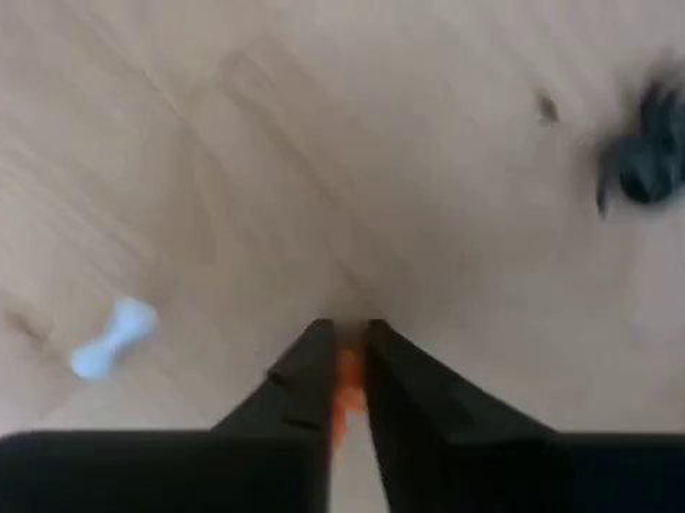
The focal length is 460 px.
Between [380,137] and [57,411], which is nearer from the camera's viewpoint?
[380,137]

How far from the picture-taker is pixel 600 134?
0.091 meters

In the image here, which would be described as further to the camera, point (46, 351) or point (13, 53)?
point (46, 351)

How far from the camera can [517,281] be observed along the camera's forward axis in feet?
0.330

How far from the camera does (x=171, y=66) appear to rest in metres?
0.089

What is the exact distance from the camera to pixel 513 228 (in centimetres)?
9.7

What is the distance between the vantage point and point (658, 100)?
8.8cm

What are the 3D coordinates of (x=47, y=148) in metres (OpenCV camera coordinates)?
(-0.064, -0.023, 0.095)

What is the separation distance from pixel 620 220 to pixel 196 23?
0.092 m

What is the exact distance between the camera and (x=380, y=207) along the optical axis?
3.80 inches

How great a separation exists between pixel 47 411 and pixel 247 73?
101 millimetres

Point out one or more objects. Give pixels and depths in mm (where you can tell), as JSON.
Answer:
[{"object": "small orange trinket", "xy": [347, 385]}, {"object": "black spider", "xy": [660, 150], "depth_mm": 89}, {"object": "white bone", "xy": [114, 339], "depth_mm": 108}]

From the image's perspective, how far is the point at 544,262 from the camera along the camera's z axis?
0.099 metres

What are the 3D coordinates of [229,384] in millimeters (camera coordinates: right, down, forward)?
(-28, 31, 111)

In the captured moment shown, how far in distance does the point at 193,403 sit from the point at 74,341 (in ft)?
0.109

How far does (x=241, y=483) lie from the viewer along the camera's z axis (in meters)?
0.035

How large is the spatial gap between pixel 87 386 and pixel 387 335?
3.08 inches
